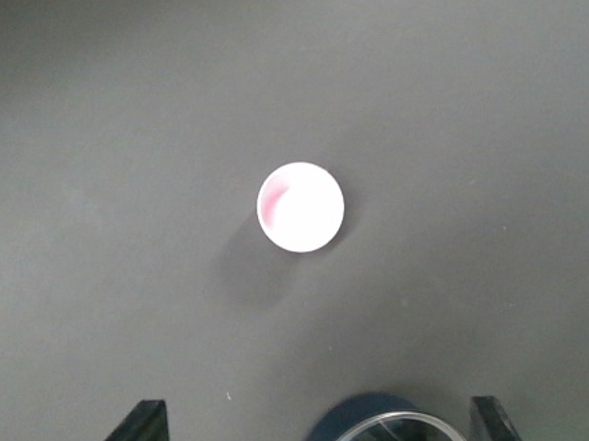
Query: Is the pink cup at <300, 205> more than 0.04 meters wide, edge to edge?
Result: yep
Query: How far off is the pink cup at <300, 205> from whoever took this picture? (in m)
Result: approx. 0.501 meters
